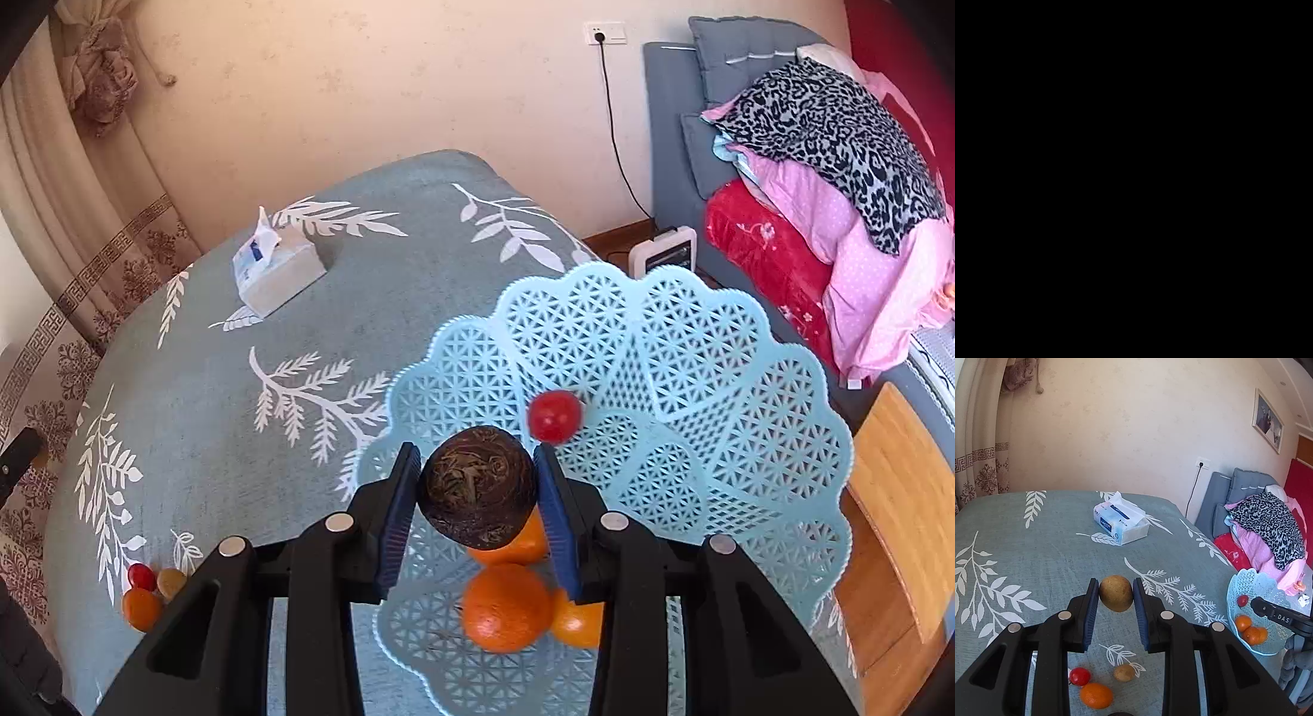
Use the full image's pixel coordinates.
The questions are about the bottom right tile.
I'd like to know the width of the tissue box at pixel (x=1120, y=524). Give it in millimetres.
About 141mm.

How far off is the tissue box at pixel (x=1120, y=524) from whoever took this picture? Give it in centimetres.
About 39.0cm.

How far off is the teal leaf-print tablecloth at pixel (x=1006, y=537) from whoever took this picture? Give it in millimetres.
About 344mm.

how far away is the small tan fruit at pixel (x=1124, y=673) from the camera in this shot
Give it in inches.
About 6.6in.

